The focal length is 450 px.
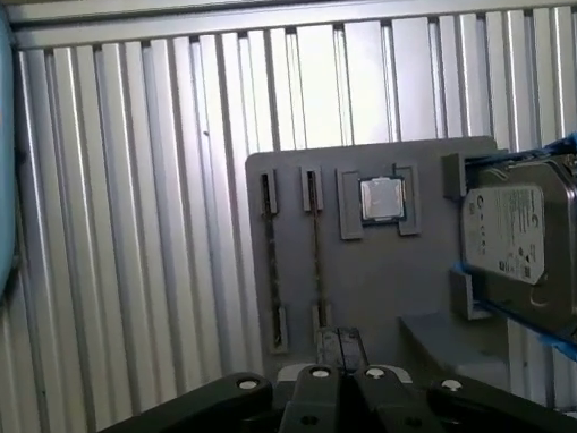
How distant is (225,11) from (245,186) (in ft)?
0.47

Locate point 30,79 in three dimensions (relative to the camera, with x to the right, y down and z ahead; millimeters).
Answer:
(-211, -112, 373)

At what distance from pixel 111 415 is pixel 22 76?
0.959 ft

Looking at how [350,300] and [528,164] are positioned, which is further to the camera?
[350,300]

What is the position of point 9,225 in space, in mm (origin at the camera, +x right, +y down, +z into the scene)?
(-215, 7, 350)

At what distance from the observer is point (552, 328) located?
24.1cm

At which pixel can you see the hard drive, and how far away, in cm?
(519, 244), 26.9 cm

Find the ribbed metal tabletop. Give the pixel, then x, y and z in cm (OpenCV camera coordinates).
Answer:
(169, 171), at (-9.8, -3.7, 37.4)

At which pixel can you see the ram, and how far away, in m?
[315,263], 0.363 m

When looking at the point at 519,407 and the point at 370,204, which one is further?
the point at 370,204

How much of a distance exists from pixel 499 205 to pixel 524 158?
0.124 ft

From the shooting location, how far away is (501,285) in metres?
0.29

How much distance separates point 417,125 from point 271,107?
12.1 centimetres

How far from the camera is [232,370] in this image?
0.37 metres

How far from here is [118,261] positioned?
0.38 metres

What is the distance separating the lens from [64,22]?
371 millimetres

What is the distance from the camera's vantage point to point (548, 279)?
0.24 metres

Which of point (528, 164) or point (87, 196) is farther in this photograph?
point (87, 196)

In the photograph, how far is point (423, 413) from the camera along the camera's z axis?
0.308 feet

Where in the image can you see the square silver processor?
(382, 200)

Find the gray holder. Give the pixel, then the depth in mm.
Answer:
[395, 273], 364 mm

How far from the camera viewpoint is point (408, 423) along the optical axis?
9.1cm
